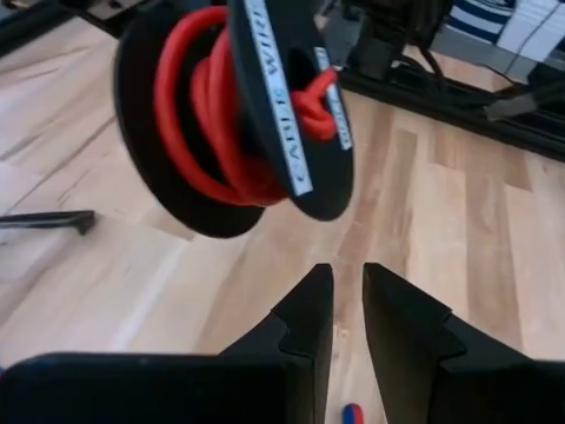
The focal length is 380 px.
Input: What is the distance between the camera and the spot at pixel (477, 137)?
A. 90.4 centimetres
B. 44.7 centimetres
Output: B. 44.7 centimetres
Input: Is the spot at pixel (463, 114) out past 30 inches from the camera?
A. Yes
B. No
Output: B. No
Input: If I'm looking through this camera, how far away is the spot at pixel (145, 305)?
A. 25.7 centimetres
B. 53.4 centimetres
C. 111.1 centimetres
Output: A. 25.7 centimetres
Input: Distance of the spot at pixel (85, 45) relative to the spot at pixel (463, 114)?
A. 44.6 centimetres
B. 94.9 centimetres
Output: A. 44.6 centimetres
